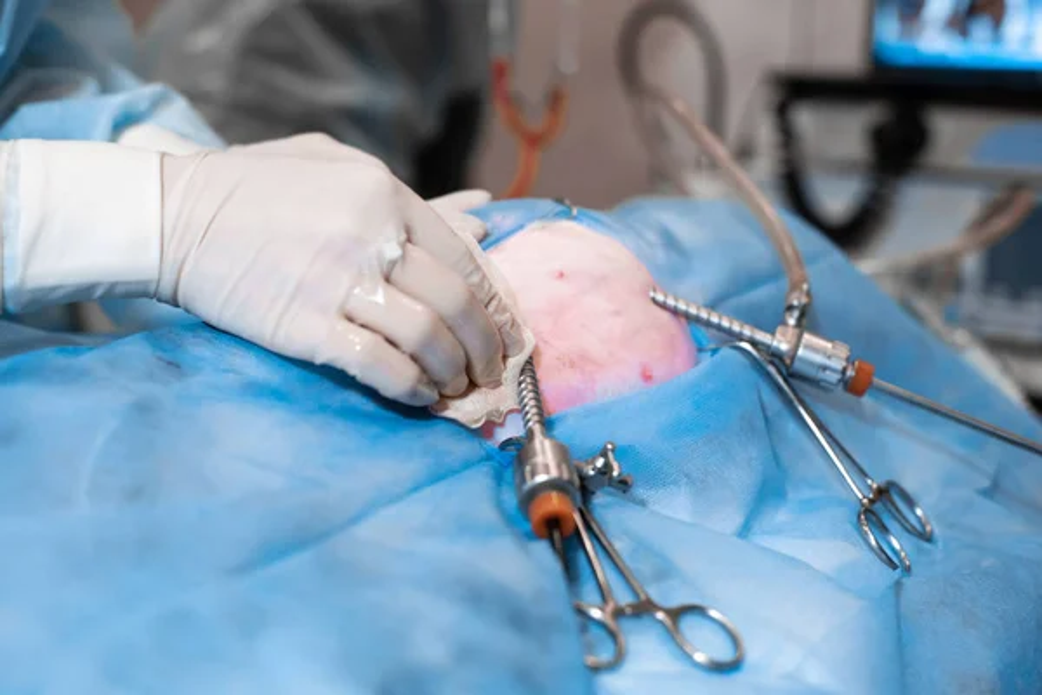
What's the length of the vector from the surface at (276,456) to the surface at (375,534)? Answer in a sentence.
In the real scene, the surface at (276,456) and the surface at (375,534) are separated by 5.4 cm, point to point.
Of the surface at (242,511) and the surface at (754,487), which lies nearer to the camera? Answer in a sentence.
Looking at the surface at (242,511) and the surface at (754,487), what sits nearer the lens is the surface at (242,511).
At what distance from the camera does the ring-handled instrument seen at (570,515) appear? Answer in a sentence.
From the lens, the ring-handled instrument seen at (570,515) is about 61.5 cm away.
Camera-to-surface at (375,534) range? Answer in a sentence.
From the lens, the surface at (375,534) is about 59.9 cm away.
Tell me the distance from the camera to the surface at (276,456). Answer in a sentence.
In this image, the depth of the surface at (276,456) is roughly 62.0 cm.
